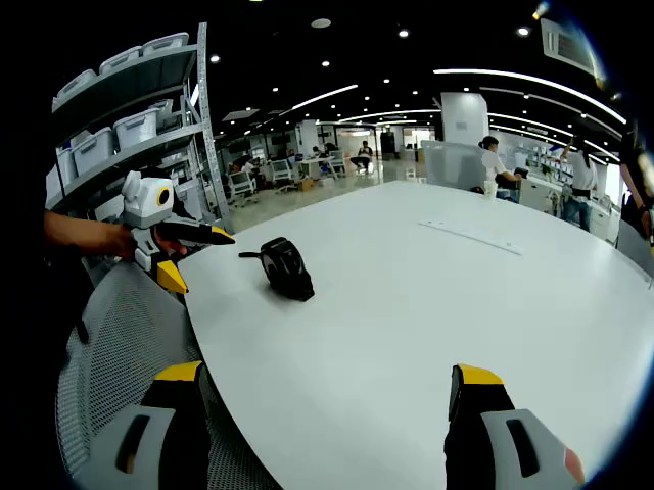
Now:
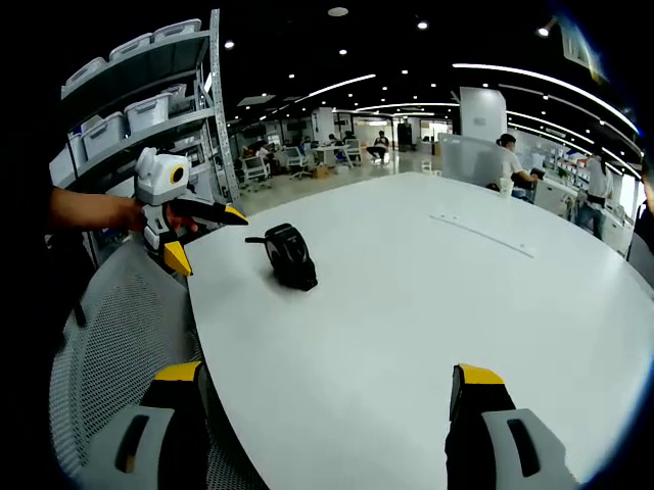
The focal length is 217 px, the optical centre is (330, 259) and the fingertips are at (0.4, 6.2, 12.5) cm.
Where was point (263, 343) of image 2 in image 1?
[265, 353]
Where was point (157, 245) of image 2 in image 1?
[150, 266]
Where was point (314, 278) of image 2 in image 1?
[311, 288]
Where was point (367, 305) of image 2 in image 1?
[364, 312]
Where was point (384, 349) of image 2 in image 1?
[383, 353]
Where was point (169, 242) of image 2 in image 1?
[161, 261]
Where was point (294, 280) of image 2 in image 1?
[292, 291]
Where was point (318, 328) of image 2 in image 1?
[318, 335]
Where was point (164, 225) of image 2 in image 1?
[154, 246]
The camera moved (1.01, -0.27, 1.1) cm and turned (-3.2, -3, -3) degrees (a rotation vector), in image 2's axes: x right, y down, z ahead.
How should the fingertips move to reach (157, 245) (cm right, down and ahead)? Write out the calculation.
Match in image 1: (150, 266)
Lens distortion: too large to triangulate
Estimated depth ≈ 20.0 cm
Right of the camera ≈ -20.9 cm
Down from the camera ≈ -1.7 cm
From the fingertips = (right, down, depth) − fingertips = (-20.9, -1.7, 20.0) − (0.4, 6.2, 12.5) = (-21.3, -7.9, 7.5) cm
Would the fingertips close on that exact spot? no
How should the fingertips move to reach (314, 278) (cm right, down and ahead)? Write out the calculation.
Match in image 1: (311, 288)
Lens distortion: small
Corrected for the turn = (311, 288) rotated by (3.2, 3, 3) degrees = (321, 275)
Parallax in x = 321 − 314 = 7 px, too small to triangulate
Estimated depth ≈ 32.9 cm
Right of the camera = (x − centre x) × depth / focal length = (314 − 330) × 32.9 / 217 = -2.4 cm
Down from the camera = (y − centre y) × depth / focal length = (278 − 259) × 32.9 / 217 = 2.9 cm
From the fingertips = (right, down, depth) − fingertips = (-2.4, 2.9, 32.9) − (0.4, 6.2, 12.5) = (-2.8, -3.3, 20.4) cm
Would the fingertips close on that exact spot? no
